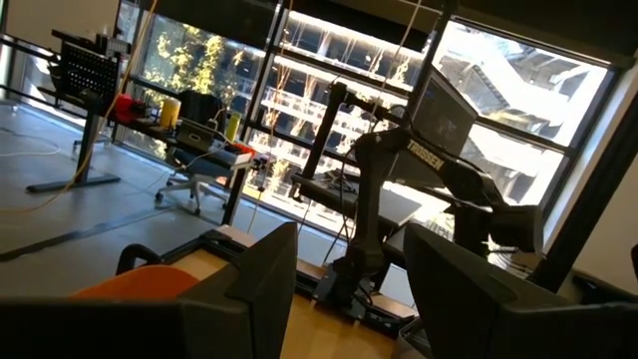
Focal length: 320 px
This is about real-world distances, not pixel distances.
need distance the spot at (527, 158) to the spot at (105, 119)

12.6 ft.

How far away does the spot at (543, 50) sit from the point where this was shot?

10.4 ft.

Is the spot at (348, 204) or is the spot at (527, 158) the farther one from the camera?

The spot at (527, 158).

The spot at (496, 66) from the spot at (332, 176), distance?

9.2 ft.

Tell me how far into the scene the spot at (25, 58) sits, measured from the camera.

12.5 ft.

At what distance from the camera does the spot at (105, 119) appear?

7.2 ft.

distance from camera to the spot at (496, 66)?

10.8 ft.

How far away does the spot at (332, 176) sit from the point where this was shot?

4.8 ft.

